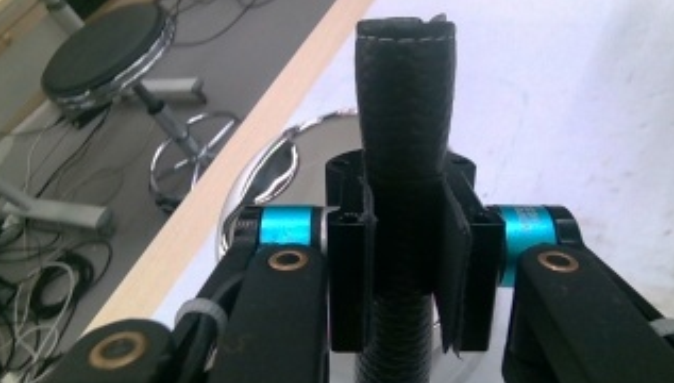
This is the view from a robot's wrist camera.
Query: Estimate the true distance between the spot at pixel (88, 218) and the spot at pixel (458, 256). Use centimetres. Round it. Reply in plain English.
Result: The spot at pixel (88, 218) and the spot at pixel (458, 256) sit about 158 cm from each other.
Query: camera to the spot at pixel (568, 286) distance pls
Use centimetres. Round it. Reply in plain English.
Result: The scene depth at the spot at pixel (568, 286) is 7 cm.
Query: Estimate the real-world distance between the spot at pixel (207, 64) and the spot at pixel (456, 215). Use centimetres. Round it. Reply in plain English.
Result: From the spot at pixel (207, 64) to the spot at pixel (456, 215) it is 196 cm.
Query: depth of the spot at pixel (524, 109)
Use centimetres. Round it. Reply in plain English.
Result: The camera sees the spot at pixel (524, 109) at a depth of 34 cm.
